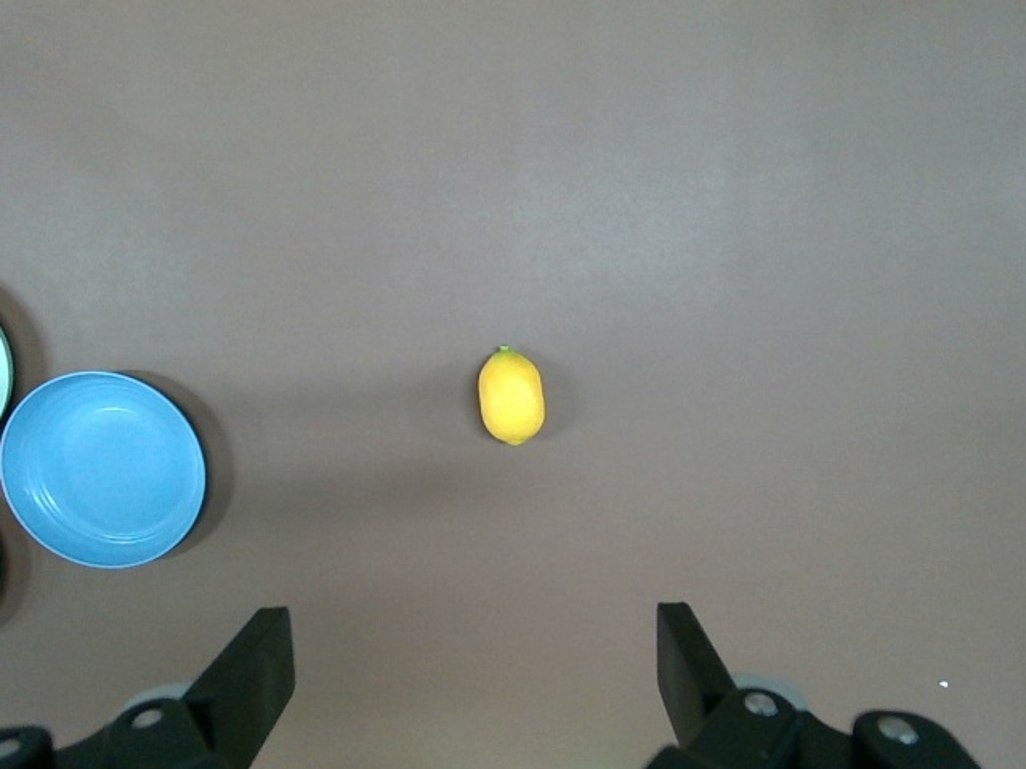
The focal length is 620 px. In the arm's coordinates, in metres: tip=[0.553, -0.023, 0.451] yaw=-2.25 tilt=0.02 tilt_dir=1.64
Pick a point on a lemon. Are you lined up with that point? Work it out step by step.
Lemon: pixel (510, 396)
Where the gripper would land: (508, 395)
Gap right in the image ≈ 0.002 m
Gap up in the image ≈ -0.001 m
Image right, in the arm's axes = (cos(yaw), sin(yaw)) = (cos(-2.25), sin(-2.25)) = (-0.628, -0.778)
Image up, in the arm's axes = (-sin(yaw), cos(yaw)) = (0.778, -0.628)
Move = gap right × image right + gap up × image up = 0.002 × (-0.628, -0.778) + (-0.001) × (0.778, -0.628) = (-0.002, -0.001) m
Target = tip + move = (0.553, -0.023) + (-0.002, -0.001) = (0.551, -0.024) m
Length of the move = √((-0.002)² + (-0.001)²) = 0.002 m
Lined up (within 0.02 m)? 0.002 < 0.02, so yes
